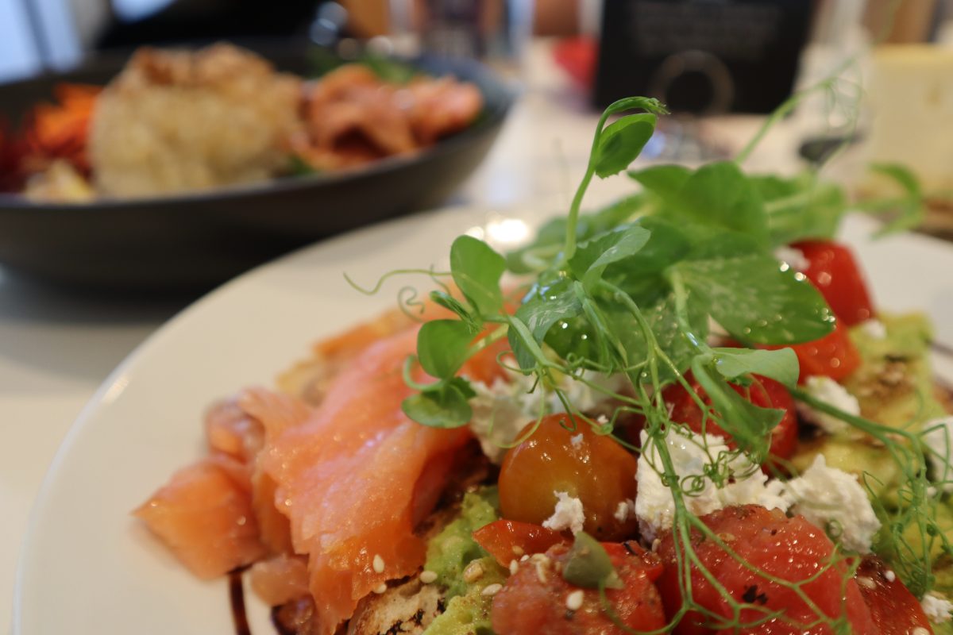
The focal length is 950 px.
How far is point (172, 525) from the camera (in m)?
0.18
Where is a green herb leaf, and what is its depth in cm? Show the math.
Pixel: (758, 299)
Opposite edges: (672, 268), (832, 328)
Apparent size = sqrt((832 - 672)^2 + (328 - 268)^2) = 171 px
Real size: about 3.4 cm
Distance = focal length * real size / apparent size = 950 * 3.4 / 171 = 18.9 cm
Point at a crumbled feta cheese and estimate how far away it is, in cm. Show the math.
Pixel: (709, 492)
Opposite edges: (638, 481), (780, 481)
Apparent size = 780 - 638 = 142 px
Real size: about 2.4 cm
Distance = focal length * real size / apparent size = 950 * 2.4 / 142 = 16.1 cm
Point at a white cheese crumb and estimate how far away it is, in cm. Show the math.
Pixel: (527, 406)
Opposite edges: (470, 425), (623, 375)
Apparent size = sqrt((623 - 470)^2 + (425 - 375)^2) = 161 px
Real size: about 3.2 cm
Distance = focal length * real size / apparent size = 950 * 3.2 / 161 = 18.9 cm
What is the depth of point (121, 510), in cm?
18.5
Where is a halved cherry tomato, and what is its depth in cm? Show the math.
Pixel: (570, 476)
Opposite edges: (503, 459), (634, 493)
Apparent size = sqrt((634 - 503)^2 + (493 - 459)^2) = 135 px
Real size: about 2.4 cm
Distance = focal length * real size / apparent size = 950 * 2.4 / 135 = 16.9 cm
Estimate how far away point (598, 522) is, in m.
0.17
